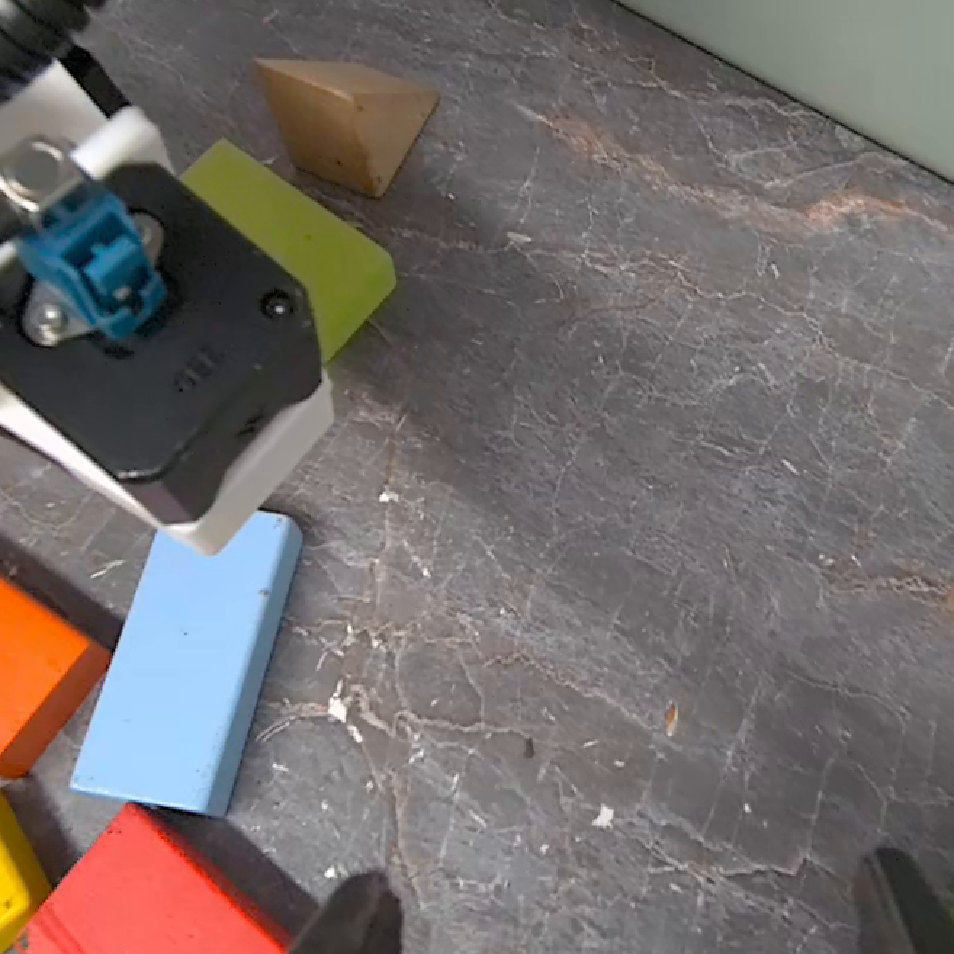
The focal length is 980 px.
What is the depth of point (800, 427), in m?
0.26
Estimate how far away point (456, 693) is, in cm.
22.4
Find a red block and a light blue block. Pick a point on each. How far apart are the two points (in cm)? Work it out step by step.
Red block: at (144, 935), depth ≈ 18.9 cm
Light blue block: at (164, 747), depth ≈ 20.3 cm
Gap in the image plane ≈ 2.9 cm
Depth gap = 20.3 - 18.9 = 1.4 cm
Straight-line distance = √(gap in the image plane² + depth gap²) = √(2.9² + 1.4²) = 3.2 cm
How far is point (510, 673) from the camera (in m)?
0.23
